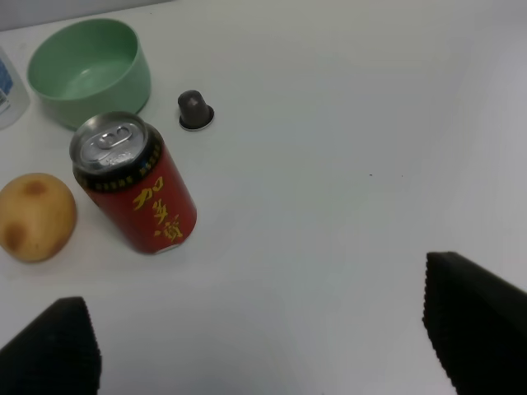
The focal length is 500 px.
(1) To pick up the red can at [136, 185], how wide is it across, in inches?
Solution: 2.4in.
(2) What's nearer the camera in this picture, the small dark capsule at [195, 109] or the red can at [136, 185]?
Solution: The red can.
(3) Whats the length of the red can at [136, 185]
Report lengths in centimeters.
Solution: 11.8cm.
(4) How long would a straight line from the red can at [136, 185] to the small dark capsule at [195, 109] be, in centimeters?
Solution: 16.3cm.
